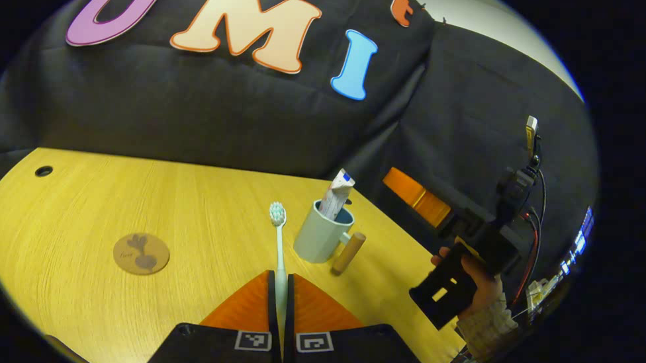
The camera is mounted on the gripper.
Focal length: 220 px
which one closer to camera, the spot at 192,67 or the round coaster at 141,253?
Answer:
The round coaster at 141,253.
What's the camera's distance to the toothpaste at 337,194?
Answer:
329 mm.
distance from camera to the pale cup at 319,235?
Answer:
314 mm.
